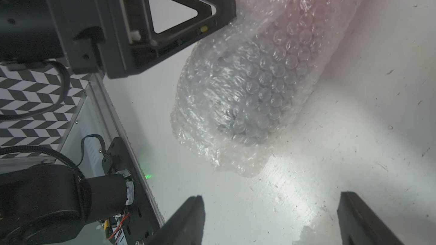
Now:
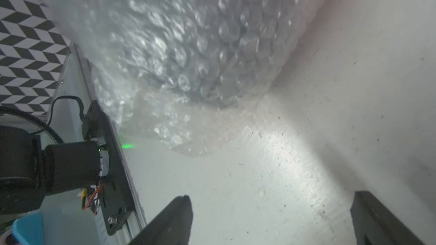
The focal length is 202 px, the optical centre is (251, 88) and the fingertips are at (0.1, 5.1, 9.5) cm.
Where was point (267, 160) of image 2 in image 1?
[280, 173]
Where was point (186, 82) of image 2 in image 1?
[238, 126]
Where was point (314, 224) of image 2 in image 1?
[319, 216]
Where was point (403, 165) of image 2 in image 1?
[372, 166]
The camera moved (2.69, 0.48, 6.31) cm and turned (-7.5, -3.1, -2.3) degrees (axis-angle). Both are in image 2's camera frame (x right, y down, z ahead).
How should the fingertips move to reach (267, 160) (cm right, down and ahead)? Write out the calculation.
Same point in image 1: (280, 173)
Lens distortion: small
Corrected for the turn = (280, 173) rotated by (7.5, 3.1, 2.3) degrees = (287, 145)
Disparity in x = 287 - 267 = 20 px
Pixels from centre = 287 - 251 = 36 px
Depth = (focal length * move right - pixels from centre * move ahead) / disparity = (202 * 2.69 - 36 * 6.31) / 20 = (543.38 - 227.16) / 20 = 316.22 / 20 = 15.8 cm
Right of the camera ≈ 1.2 cm
Down from the camera ≈ 5.2 cm
From the fingertips = (right, down, depth) - fingertips = (1.2, 5.2, 15.8) - (0.1, 5.1, 9.5) = (1.1, 0.1, 6.3) cm
Between the fingers? no
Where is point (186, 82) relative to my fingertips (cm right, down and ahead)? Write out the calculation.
Same point in image 1: (238, 126)
Lens distortion: small
Corrected for the turn = (238, 126) rotated by (7.5, 3.1, 2.3) degrees = (248, 99)
Disparity in x = 248 - 186 = 62 px
Pixels from centre = 248 - 251 = -3 px
Depth = (focal length * move right - pixels from centre * move ahead) / disparity = (202 * 2.69 - (-3) * 6.31) / 62 = (543.38 - (-18.93)) / 62 = 562.31 / 62 = 9.1 cm
Right of the camera = (x - centre x) * depth / focal length = (186 - 251) * 9.1 / 202 = -2.9 cm
Down from the camera = (y - centre y) * depth / focal length = (82 - 88) * 9.1 / 202 = -0.3 cm
From the fingertips = (right, down, depth) - fingertips = (-2.9, -0.3, 9.1) - (0.1, 5.1, 9.5) = (-3.0, -5.4, -0.4) cm
Between the fingers? no
